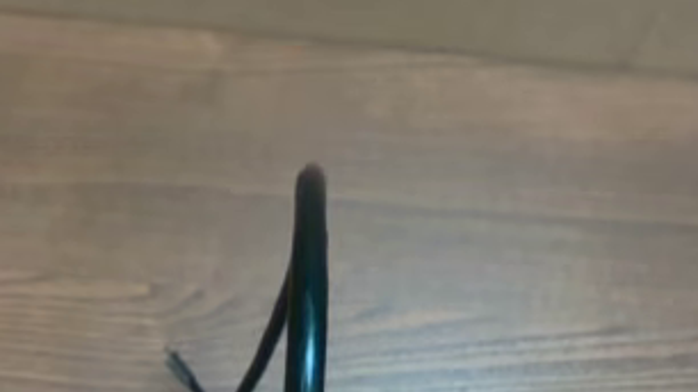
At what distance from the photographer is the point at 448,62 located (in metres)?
0.701

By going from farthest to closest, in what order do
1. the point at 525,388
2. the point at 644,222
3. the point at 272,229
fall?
the point at 644,222 → the point at 272,229 → the point at 525,388

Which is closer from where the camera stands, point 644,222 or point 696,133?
point 644,222

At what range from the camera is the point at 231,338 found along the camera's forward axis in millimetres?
548

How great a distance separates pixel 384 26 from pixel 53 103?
0.300 m

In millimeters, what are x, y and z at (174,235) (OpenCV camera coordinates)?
(-139, 32, 585)

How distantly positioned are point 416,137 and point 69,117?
300 mm

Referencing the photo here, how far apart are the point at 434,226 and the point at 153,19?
321mm

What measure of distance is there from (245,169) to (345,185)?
0.085 meters

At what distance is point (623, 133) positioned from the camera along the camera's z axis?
2.233 feet

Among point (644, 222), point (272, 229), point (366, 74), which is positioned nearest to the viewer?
point (272, 229)

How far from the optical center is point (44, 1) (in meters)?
0.671

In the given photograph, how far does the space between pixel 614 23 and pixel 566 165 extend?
0.131m

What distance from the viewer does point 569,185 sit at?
0.647m

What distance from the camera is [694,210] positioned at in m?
0.648

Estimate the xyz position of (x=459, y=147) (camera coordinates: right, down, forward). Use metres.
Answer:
(0.095, -0.042, 0.656)

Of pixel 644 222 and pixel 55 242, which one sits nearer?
pixel 55 242

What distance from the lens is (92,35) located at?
2.216 ft

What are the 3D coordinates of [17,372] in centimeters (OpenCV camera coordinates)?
(-24.1, 12.8, 51.7)

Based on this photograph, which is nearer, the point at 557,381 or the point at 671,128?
the point at 557,381

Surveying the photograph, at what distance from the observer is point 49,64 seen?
2.148 ft

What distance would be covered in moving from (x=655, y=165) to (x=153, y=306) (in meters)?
0.446

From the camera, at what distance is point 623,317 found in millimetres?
590
